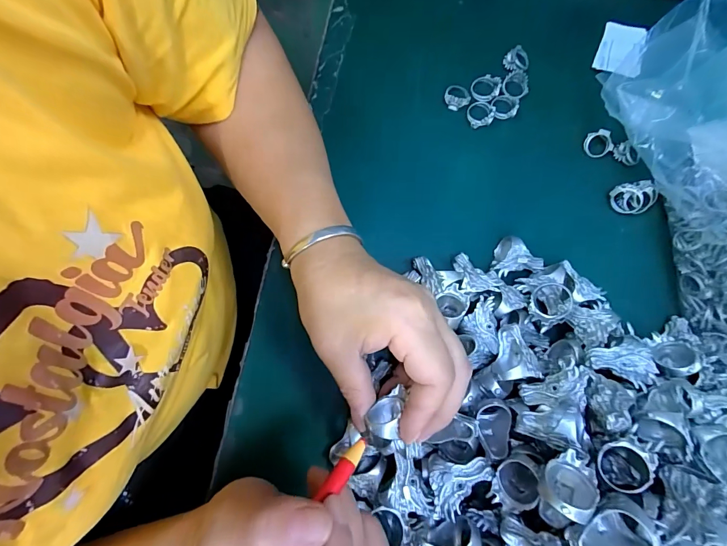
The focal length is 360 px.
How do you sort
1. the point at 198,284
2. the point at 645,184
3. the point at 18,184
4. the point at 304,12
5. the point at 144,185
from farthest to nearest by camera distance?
the point at 304,12, the point at 645,184, the point at 198,284, the point at 144,185, the point at 18,184

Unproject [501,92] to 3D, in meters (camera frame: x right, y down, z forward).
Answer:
(0.117, -0.153, 0.305)

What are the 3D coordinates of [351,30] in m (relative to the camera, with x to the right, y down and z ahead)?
(-0.010, -0.217, 0.323)

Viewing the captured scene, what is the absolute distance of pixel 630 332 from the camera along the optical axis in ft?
0.784

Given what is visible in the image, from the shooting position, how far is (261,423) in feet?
0.835

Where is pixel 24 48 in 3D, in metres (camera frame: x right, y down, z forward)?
(-0.112, -0.074, 0.119)

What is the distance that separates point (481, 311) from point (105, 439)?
0.234m

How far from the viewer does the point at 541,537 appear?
7.23 inches

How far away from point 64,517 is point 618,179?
1.401ft

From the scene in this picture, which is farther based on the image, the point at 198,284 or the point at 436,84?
the point at 436,84

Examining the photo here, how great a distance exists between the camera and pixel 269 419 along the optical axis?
25.5 cm

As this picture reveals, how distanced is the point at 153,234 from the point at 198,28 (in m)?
0.108

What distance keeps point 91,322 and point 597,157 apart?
374 mm

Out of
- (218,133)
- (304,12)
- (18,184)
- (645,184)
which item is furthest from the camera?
(304,12)

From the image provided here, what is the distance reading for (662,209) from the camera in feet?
0.952

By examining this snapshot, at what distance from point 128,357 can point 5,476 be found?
0.208 feet

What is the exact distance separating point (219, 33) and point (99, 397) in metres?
0.203

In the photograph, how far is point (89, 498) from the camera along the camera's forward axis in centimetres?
18.8

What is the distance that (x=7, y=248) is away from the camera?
0.135m

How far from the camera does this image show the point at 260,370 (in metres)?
0.268

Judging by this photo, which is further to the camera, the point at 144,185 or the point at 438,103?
the point at 438,103

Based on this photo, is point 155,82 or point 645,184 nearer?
point 155,82

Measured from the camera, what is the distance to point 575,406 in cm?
21.2
